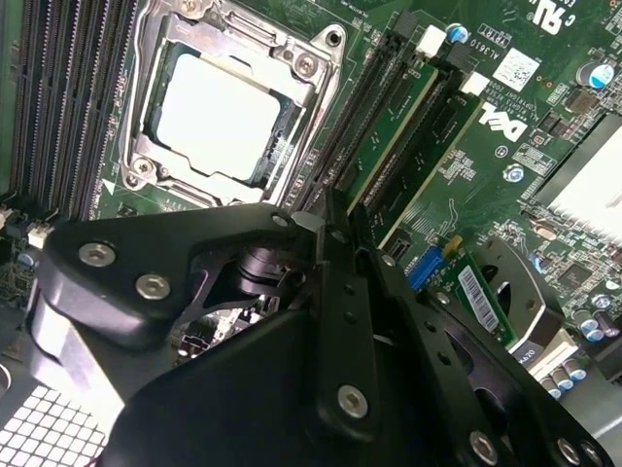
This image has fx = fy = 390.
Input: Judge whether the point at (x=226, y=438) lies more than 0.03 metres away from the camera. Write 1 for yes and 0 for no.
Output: 1
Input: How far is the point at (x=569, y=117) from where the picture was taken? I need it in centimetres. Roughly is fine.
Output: The point at (x=569, y=117) sits about 15 centimetres away.
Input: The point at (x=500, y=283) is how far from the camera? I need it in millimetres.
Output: Approximately 138 millimetres.
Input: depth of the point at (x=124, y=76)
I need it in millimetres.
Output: 153 millimetres or so.
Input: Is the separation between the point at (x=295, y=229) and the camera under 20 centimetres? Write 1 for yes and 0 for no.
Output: 1
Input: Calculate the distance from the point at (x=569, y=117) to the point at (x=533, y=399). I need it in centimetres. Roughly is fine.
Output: Estimated: 12 centimetres.
